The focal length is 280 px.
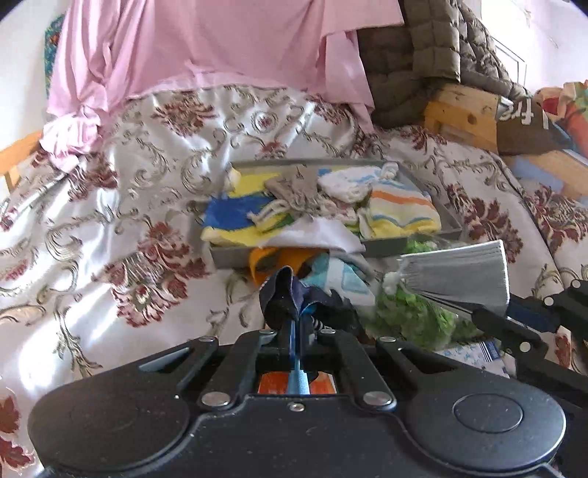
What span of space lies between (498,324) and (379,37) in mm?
827

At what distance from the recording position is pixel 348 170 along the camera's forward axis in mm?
480

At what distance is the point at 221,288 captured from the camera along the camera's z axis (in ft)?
1.00

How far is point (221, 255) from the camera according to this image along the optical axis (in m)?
0.32

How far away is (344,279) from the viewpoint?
9.96 inches

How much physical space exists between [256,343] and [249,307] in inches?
6.74

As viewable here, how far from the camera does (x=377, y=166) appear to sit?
0.53 metres

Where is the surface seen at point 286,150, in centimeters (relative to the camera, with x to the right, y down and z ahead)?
(-2.2, -21.2, 53.4)

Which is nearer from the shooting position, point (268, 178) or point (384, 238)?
point (384, 238)

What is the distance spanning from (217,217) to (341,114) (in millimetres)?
475

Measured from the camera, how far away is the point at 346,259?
27.0cm

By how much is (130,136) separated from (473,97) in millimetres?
839

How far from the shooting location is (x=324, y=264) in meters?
0.27

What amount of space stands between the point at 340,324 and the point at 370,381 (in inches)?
3.26

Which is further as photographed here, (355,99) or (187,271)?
(355,99)

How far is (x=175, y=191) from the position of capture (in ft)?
1.45

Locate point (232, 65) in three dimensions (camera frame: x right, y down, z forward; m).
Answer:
(-0.220, -0.640, 0.756)

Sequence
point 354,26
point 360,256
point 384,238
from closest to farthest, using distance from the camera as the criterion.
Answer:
point 360,256 → point 384,238 → point 354,26

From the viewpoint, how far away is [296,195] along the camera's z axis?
1.276 ft

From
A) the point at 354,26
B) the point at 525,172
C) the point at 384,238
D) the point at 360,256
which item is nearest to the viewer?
the point at 360,256

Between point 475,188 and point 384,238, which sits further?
point 475,188

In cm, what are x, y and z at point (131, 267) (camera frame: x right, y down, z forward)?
(-19.4, 1.6, 28.0)

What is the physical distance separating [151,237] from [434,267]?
0.35 m
